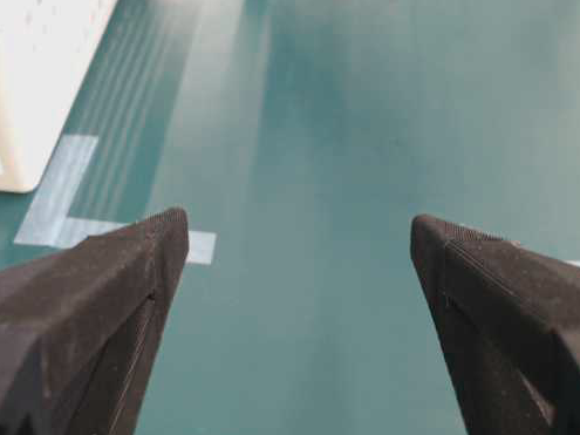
Ranking point (252, 338) and point (193, 181) by depth, the farther comes out as point (193, 181).
Ranking point (425, 231) and point (279, 100) by depth, the farther comes out as point (279, 100).
Ranking point (74, 373) and point (172, 56) by depth, the farther comes out as point (172, 56).
In this image, the depth of point (462, 141) is roughly 39.0 centimetres.
